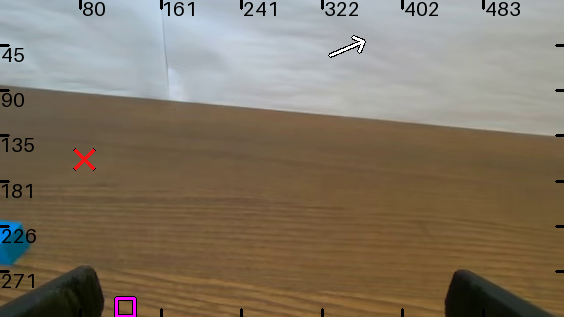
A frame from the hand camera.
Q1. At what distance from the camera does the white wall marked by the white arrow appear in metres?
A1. 0.570 m

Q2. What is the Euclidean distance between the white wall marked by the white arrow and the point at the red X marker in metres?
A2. 0.434 m

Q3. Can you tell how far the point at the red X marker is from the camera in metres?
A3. 0.454 m

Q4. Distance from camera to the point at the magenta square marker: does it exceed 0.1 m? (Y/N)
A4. Y

